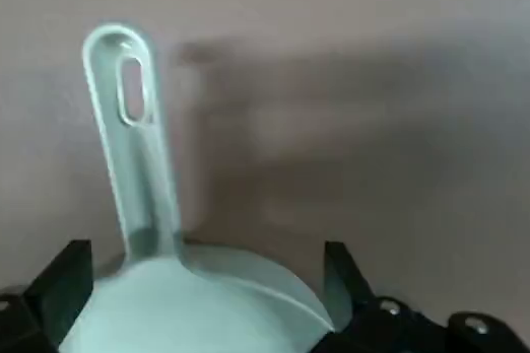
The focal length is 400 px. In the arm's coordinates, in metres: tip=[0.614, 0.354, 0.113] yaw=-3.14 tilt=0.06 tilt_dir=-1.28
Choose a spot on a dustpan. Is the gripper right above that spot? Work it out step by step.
Dustpan: pixel (179, 299)
Where the gripper would land: (224, 184)
Gap right in the picture ~ -0.021 m
Gap up in the picture ~ -0.047 m
Picture right, in the arm's axes = (cos(yaw), sin(yaw)) = (cos(-3.14), sin(-3.14)) = (-1.000, -0.002)
Picture up, in the arm's axes = (-sin(yaw), cos(yaw)) = (0.002, -1.000)
Move = gap right * picture right + gap up * picture up = -0.021 * (-1.000, -0.002) + (-0.047) * (0.002, -1.000) = (0.021, 0.047) m
Goal = tip + move = (0.614, 0.354) + (0.021, 0.047) = (0.635, 0.401) m
Length of the move = sqrt(0.021**2 + 0.047**2) = 0.051 m
Lined up (within 0.02 m)? 0.051 >= 0.02, so no
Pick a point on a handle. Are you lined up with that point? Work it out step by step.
Handle: pixel (135, 149)
Where the gripper would land: (224, 184)
Gap right in the picture ~ -0.041 m
Gap up in the picture ~ 0.033 m
Picture right, in the arm's axes = (cos(yaw), sin(yaw)) = (cos(-3.14), sin(-3.14)) = (-1.000, -0.002)
Picture up, in the arm's axes = (-sin(yaw), cos(yaw)) = (0.002, -1.000)
Move = gap right * picture right + gap up * picture up = -0.041 * (-1.000, -0.002) + 0.033 * (0.002, -1.000) = (0.041, -0.033) m
Goal = tip + move = (0.614, 0.354) + (0.041, -0.033) = (0.655, 0.321) m
Length of the move = sqrt(0.041**2 + (-0.033)**2) = 0.053 m
Lined up (within 0.02 m)? 0.053 >= 0.02, so no
